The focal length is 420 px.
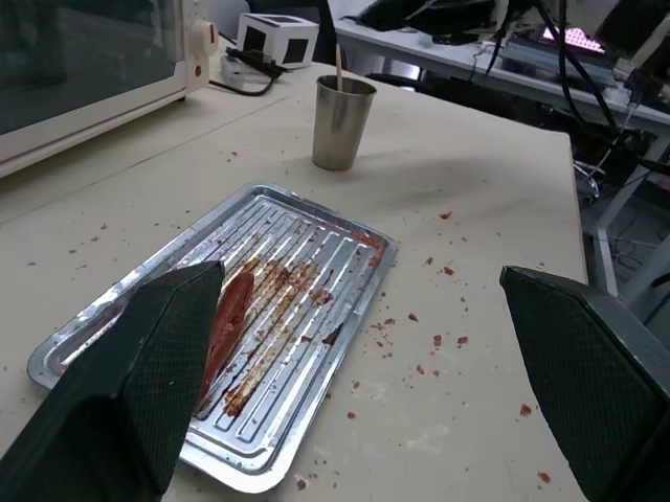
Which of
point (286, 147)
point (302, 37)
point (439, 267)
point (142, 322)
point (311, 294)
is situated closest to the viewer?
point (142, 322)

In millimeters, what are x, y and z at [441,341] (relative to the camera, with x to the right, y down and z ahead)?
(73, 62, 284)

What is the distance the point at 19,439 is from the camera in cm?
5.3

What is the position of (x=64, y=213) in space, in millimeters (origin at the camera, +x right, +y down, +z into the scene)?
(-212, -29, 321)

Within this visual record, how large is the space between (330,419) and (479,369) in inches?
4.29

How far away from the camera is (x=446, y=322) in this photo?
0.299m

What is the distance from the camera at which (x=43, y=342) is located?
20.9 centimetres

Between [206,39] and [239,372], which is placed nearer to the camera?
[239,372]

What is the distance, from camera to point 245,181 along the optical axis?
41.3 cm

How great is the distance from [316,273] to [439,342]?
3.95 inches

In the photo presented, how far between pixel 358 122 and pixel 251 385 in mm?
309

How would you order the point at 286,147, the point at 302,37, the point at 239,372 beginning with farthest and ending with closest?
the point at 302,37
the point at 286,147
the point at 239,372

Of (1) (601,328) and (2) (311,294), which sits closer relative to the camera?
(1) (601,328)

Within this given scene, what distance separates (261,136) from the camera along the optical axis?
1.659ft

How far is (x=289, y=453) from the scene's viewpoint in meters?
0.192

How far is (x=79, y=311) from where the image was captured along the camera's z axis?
246 mm

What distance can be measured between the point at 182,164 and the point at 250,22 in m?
0.418

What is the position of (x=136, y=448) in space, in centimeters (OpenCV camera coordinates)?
(-3.0, 3.0, 6.2)

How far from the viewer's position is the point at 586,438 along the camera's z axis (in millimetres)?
70

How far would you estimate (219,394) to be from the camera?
0.711ft

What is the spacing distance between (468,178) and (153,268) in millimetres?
390

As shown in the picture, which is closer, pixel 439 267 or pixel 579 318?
pixel 579 318

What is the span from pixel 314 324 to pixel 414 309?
0.264 ft
